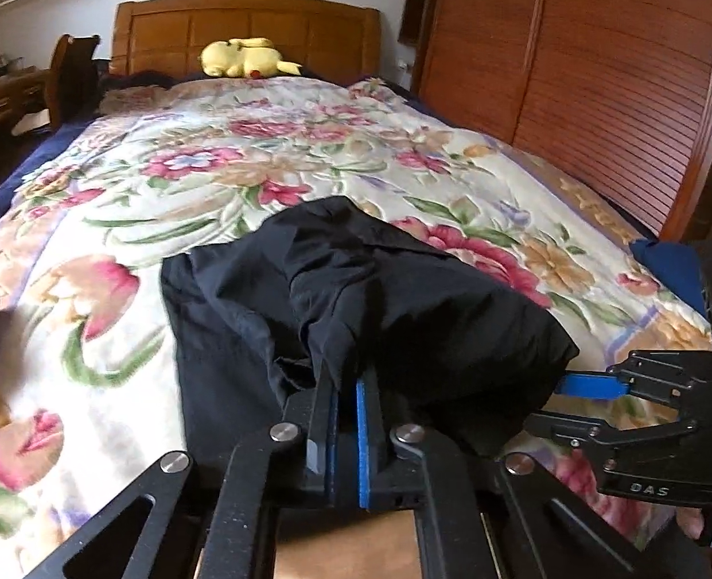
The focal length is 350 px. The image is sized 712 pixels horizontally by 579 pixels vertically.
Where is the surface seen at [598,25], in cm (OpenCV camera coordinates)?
(73.8, -78.1, 65.0)

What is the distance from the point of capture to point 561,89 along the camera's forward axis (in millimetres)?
879

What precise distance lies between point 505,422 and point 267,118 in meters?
1.078

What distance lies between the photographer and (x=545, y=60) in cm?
89.3

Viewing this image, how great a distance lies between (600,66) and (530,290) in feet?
2.854

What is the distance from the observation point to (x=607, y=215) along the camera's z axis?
66.2cm

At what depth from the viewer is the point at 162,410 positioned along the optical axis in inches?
8.77

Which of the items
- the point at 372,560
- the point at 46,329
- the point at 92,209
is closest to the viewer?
the point at 372,560

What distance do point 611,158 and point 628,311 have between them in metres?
0.635

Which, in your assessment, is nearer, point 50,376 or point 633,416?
point 50,376

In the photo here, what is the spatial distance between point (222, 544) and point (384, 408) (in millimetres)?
59

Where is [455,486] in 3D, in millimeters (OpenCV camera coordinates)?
(20, 40, 62)

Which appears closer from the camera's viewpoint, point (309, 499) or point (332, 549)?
point (309, 499)

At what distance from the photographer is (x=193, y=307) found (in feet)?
0.950

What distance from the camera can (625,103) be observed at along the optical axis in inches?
26.91

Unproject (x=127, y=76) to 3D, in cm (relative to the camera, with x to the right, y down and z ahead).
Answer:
(-102.6, -95.3, 113.9)

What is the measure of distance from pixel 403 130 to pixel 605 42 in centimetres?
73.3

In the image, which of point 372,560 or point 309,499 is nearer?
point 309,499

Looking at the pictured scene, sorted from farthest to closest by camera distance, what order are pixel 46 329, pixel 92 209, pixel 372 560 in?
pixel 92 209
pixel 46 329
pixel 372 560

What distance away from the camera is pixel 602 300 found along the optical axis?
0.440m

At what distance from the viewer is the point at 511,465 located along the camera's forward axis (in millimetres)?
68

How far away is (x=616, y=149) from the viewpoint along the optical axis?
2.501 feet

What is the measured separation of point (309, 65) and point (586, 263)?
5.423 feet
